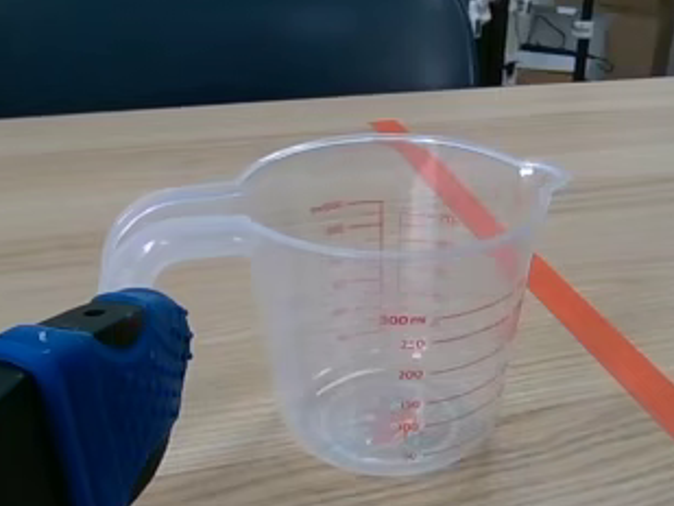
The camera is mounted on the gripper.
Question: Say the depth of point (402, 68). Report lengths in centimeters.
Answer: 77 cm

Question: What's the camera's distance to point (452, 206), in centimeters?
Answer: 29 cm

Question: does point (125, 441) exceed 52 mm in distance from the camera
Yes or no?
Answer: Yes

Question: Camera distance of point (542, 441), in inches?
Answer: 11 in

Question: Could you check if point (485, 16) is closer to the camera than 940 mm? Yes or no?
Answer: No

